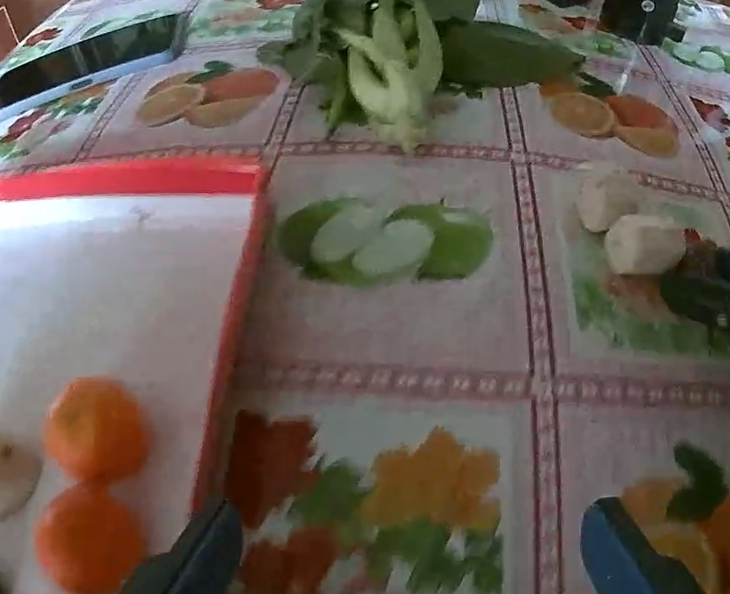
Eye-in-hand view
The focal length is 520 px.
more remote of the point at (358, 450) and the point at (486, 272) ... The point at (486, 272)
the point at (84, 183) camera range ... 21.5 centimeters
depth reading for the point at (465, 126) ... 25.6 centimeters
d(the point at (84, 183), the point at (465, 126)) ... 18.9 centimeters
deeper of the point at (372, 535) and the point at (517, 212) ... The point at (517, 212)
